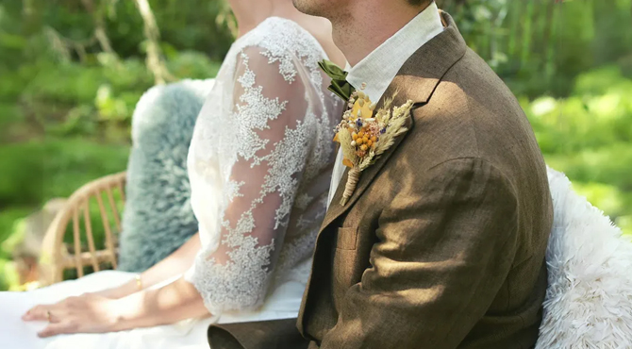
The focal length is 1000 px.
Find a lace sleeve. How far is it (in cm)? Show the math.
Position in the image: (257, 181)
Edges: (230, 309), (281, 60)
Size in the image = √((281 − 230)² + (309 − 60)²) = 254 px
Real size ≈ 35.8 cm
Depth = focal length × real size / size in the image = 1000 × 35.8 / 254 = 140.9 cm
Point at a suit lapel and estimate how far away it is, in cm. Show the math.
Position in the image: (407, 88)
Edges: (297, 325), (450, 17)
Size in the image = √((450 − 297)² + (325 − 17)²) = 344 px
Real size ≈ 42.1 cm
Depth = focal length × real size / size in the image = 1000 × 42.1 / 344 = 122.4 cm
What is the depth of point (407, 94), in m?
1.207
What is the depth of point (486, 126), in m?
1.148
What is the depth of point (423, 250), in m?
1.122
